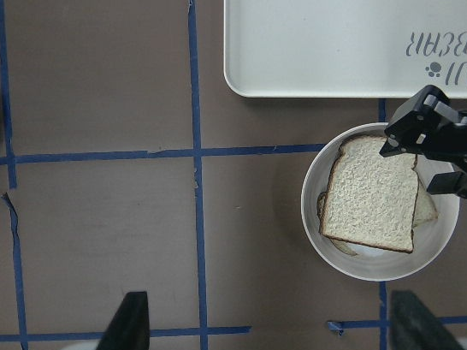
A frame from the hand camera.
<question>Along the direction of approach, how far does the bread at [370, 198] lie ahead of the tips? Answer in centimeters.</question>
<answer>32.0 cm</answer>
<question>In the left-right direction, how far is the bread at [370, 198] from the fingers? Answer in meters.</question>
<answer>0.149 m to the right</answer>
